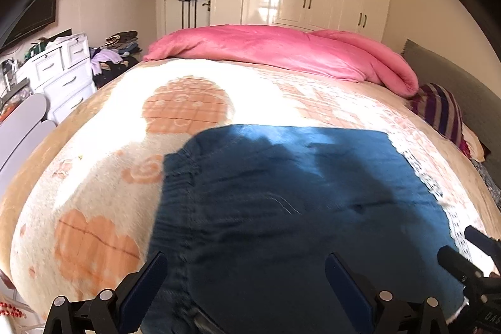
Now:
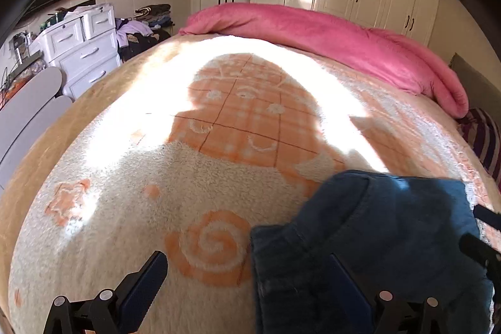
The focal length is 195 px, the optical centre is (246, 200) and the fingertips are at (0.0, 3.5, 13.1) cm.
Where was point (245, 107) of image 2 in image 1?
[177, 107]
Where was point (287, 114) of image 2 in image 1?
[204, 105]
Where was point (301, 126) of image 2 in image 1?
[211, 111]
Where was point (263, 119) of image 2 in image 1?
[186, 110]
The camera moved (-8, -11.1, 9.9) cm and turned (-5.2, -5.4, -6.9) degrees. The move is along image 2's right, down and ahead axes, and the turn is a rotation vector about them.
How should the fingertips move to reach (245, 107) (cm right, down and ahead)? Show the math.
In image 1: (177, 107)
Lens distortion: too large to triangulate
Depth ≈ 23.2 cm
Right of the camera ≈ -0.2 cm
Down from the camera ≈ -12.0 cm
From the fingertips = (right, down, depth) - fingertips = (-0.2, -12.0, 23.2) - (0.0, 3.5, 13.1) = (-0.2, -15.5, 10.1) cm
Between the fingers? no
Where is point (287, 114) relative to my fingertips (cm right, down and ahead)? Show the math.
In image 1: (204, 105)
Lens distortion: too large to triangulate
Depth ≈ 23.4 cm
Right of the camera ≈ 5.3 cm
Down from the camera ≈ -11.3 cm
From the fingertips = (right, down, depth) - fingertips = (5.3, -11.3, 23.4) - (0.0, 3.5, 13.1) = (5.3, -14.8, 10.3) cm
Between the fingers? no
